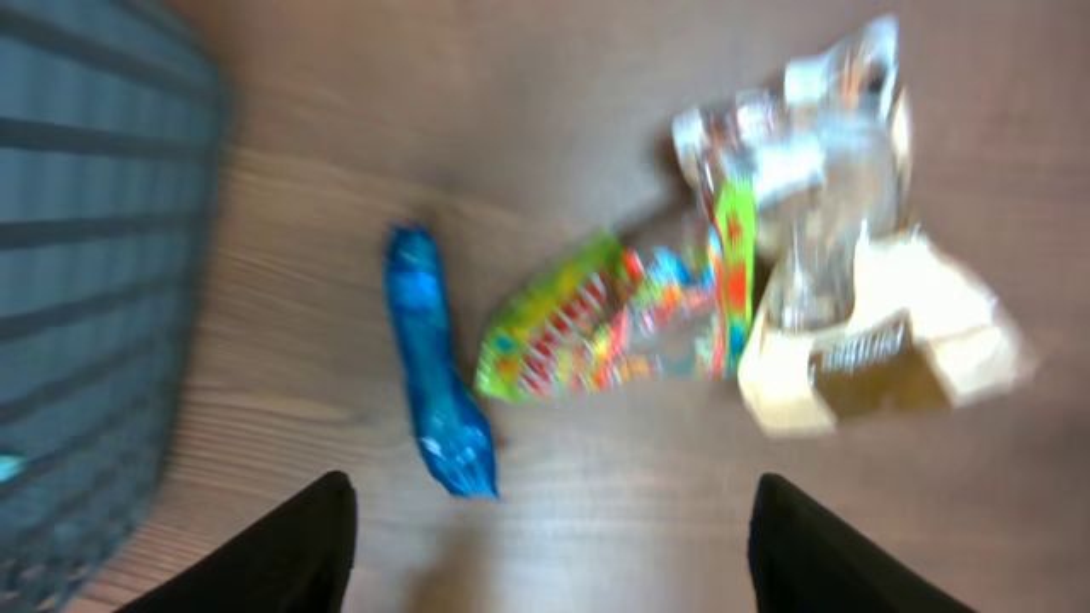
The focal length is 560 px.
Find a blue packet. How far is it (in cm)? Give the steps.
Location: (452, 431)
Opposite edges: (394, 228), (471, 496)
Span in pixels = √((471 - 394)² + (496 - 228)²) = 279 px
Real span ≈ 17.8 cm
Depth = focal length · real span / span in pixels = 560 · 17.8 / 279 = 35.7 cm
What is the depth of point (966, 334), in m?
0.341
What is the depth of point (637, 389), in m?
0.386
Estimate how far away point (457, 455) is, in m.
0.353
